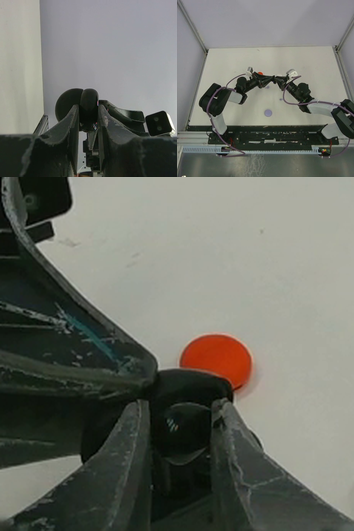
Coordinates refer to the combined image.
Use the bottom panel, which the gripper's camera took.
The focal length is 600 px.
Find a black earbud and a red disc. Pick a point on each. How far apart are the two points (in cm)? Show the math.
Black earbud: at (186, 427), depth ≈ 16.6 cm
Red disc: at (216, 356), depth ≈ 40.2 cm
Difference across the image ≈ 2.4 cm
Depth difference = 40.2 - 16.6 = 23.6 cm
Straight-line distance = √(difference across the image² + depth difference²) = √(2.4² + 23.6²) = 23.7 cm
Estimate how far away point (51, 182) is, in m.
0.277
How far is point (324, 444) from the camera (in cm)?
37.2
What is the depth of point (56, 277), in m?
0.192
